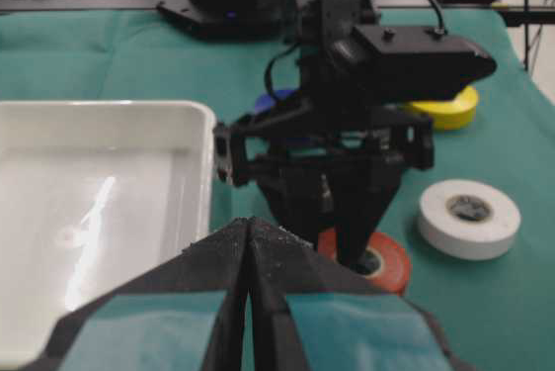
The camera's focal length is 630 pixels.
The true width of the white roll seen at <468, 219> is 2.8in.
